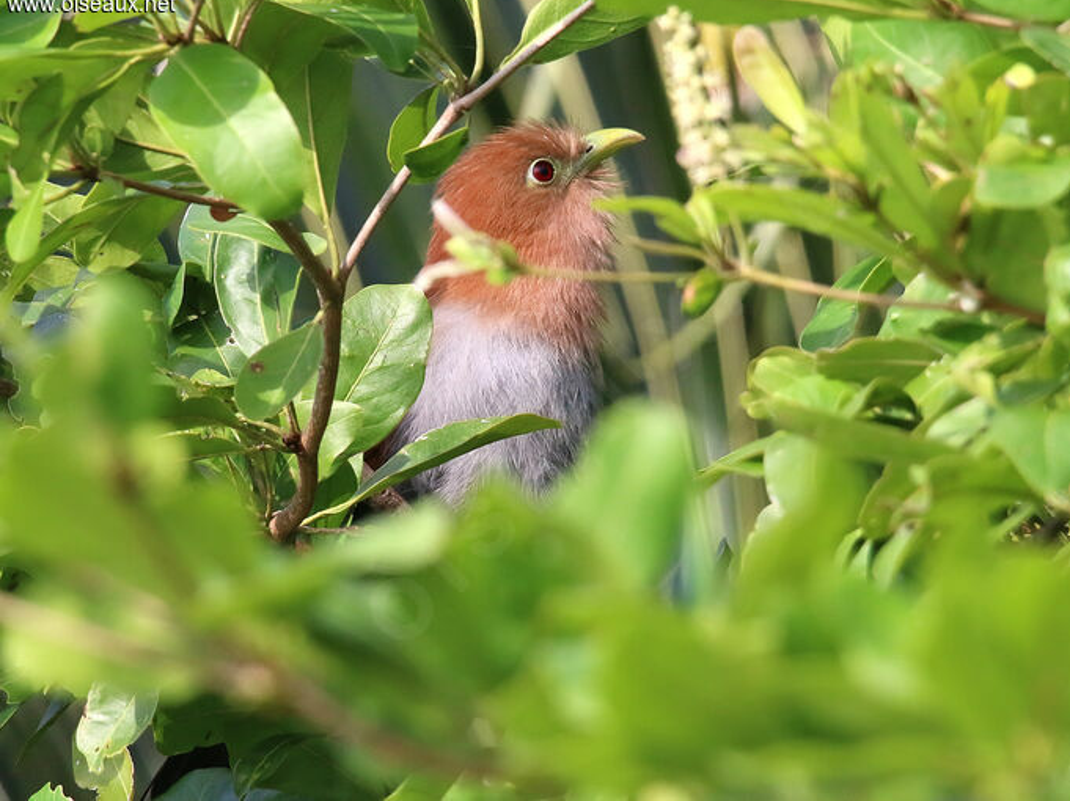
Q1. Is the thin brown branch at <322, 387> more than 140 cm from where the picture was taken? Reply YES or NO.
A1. NO.

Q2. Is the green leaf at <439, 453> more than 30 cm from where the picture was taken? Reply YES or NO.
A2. YES.

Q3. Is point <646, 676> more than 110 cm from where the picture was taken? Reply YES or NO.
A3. NO.

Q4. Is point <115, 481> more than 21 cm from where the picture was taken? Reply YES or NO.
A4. YES.

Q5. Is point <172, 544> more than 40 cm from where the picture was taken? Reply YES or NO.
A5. YES.

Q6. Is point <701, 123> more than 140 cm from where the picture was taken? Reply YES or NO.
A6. NO.

